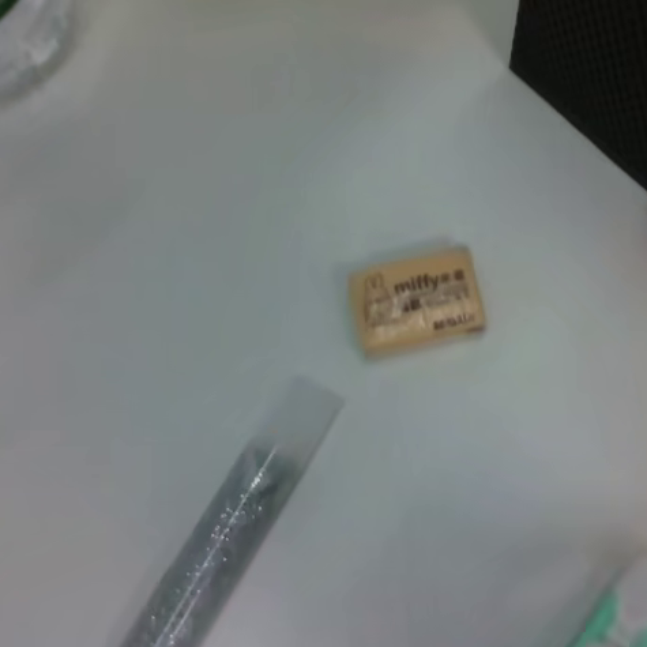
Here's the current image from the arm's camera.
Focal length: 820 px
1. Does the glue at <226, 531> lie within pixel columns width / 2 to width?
no
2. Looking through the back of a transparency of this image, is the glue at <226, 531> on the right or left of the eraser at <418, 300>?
right
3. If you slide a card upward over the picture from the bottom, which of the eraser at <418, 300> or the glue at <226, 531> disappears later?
the eraser
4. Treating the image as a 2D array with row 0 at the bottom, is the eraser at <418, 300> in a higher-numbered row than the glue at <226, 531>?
yes
